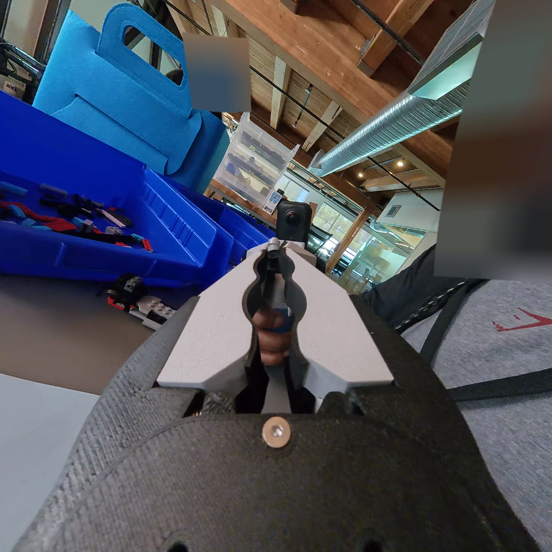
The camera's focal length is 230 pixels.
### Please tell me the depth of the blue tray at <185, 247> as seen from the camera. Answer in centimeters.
Looks like 32.9 cm.

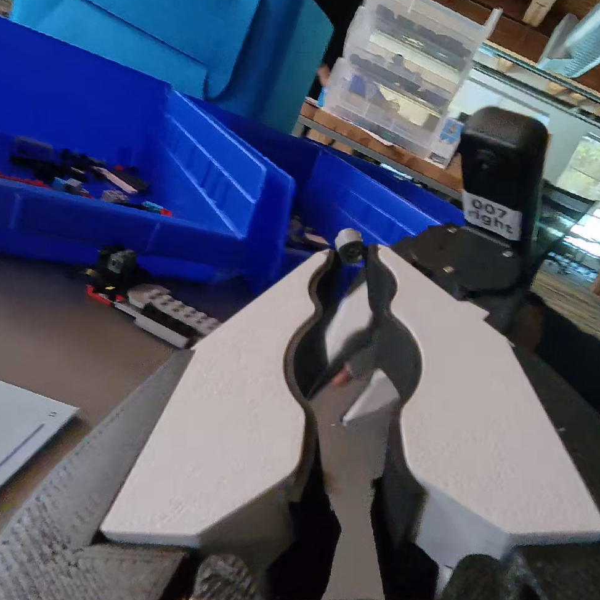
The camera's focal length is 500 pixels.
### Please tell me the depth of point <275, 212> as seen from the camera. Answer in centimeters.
Looks like 38.5 cm.

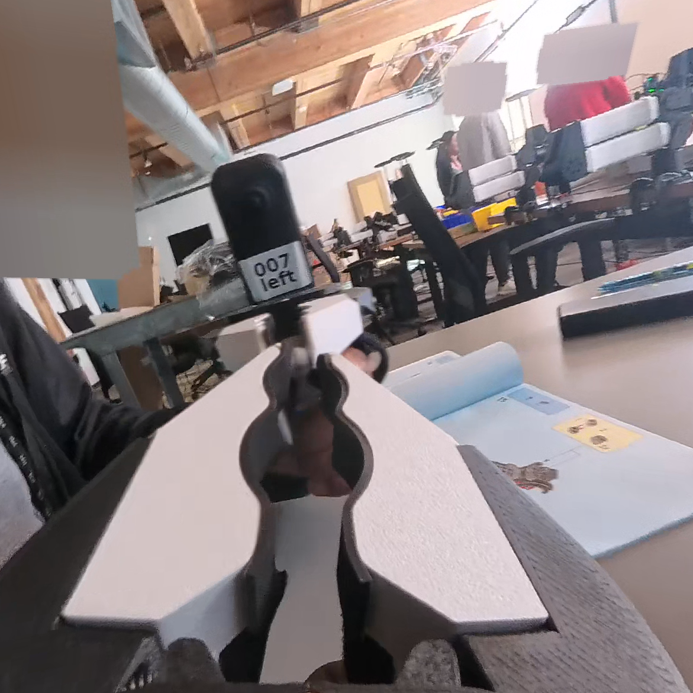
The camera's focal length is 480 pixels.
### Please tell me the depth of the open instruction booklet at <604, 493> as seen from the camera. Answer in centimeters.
Looks like 26.1 cm.

